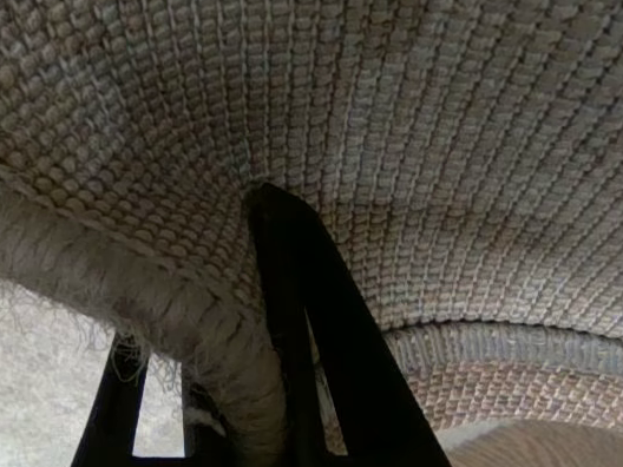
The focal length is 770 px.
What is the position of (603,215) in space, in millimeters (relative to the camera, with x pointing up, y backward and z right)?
(4, -189, 65)

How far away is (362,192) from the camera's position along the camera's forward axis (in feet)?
0.57

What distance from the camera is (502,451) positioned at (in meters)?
0.36

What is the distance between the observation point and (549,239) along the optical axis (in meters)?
0.20

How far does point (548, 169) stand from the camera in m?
0.18

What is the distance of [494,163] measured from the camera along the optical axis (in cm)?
17.6

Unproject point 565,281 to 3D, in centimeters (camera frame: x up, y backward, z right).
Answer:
(-1.2, -20.1, 6.0)

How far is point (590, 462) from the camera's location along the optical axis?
38.3 centimetres

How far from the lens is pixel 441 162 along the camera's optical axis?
17.3 centimetres

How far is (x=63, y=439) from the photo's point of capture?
0.33 meters

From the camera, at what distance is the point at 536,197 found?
0.19 metres

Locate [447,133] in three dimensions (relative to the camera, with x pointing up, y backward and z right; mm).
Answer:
(20, -163, 26)
